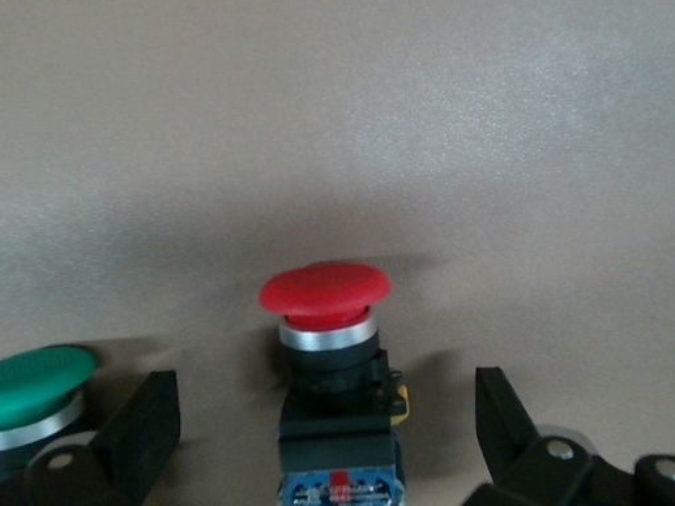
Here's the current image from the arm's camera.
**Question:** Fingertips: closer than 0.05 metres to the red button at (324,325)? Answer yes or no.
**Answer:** Yes

